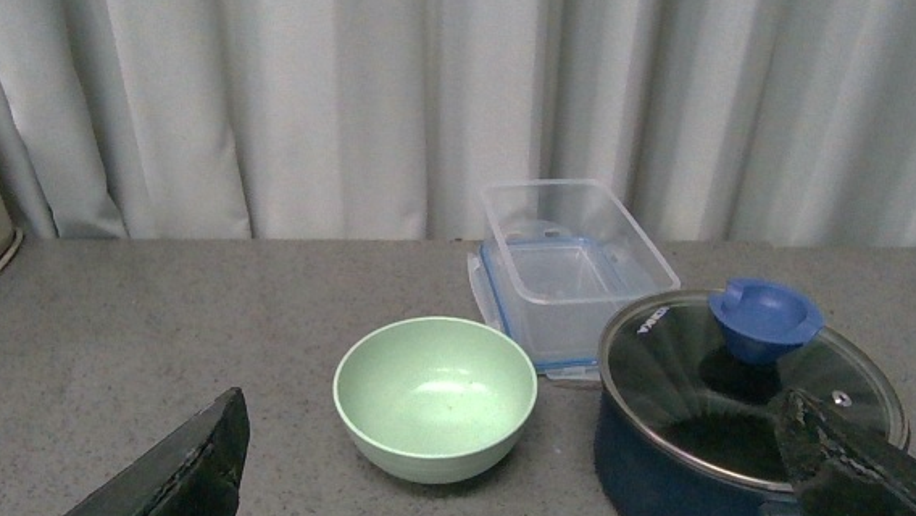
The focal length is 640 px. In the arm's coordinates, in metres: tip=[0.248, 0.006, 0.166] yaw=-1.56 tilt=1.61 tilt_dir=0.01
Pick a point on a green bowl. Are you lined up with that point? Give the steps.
Green bowl: at (434, 392)
Going straight down, the gripper lands: below the image
Error right in the image ≈ -0.023 m
Error up in the image ≈ 0.306 m
Image right, in the arm's axes = (cos(yaw), sin(yaw)) = (cos(-1.56), sin(-1.56)) = (0.011, -1.000)
Image up, in the arm's axes = (-sin(yaw), cos(yaw)) = (1.000, 0.011)
Move = error right × image right + error up × image up = -0.023 × (0.011, -1.000) + 0.306 × (1.000, 0.011) = (0.306, 0.026) m
Goal = tip + move = (0.248, 0.006) + (0.306, 0.026) = (0.554, 0.032) m
Distance to move = √(0.306² + 0.026²) = 0.307 m
Lined up (within 0.02 m)? 0.307 ≥ 0.02, so no
